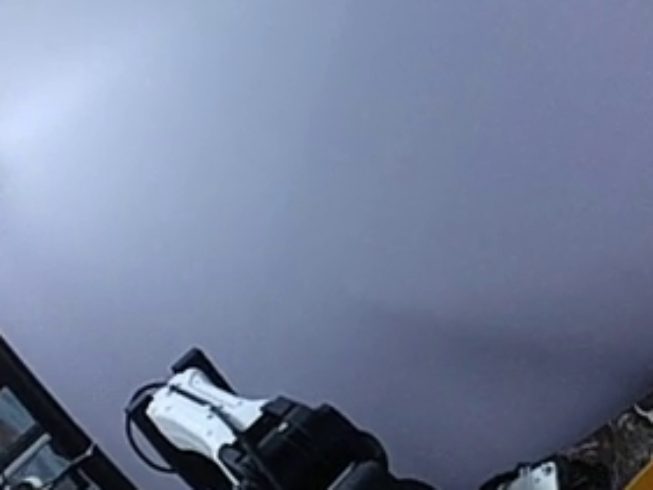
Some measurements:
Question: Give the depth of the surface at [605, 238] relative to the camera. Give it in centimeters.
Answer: approx. 97.8 centimeters

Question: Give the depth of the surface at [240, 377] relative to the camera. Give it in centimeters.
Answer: approx. 101.8 centimeters

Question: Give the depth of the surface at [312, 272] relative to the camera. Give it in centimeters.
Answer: approx. 98.1 centimeters

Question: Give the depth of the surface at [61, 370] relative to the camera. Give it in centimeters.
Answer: approx. 101.5 centimeters

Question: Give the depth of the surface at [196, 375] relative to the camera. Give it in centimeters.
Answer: approx. 69.5 centimeters

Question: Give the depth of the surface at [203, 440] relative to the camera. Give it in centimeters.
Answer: approx. 59.3 centimeters

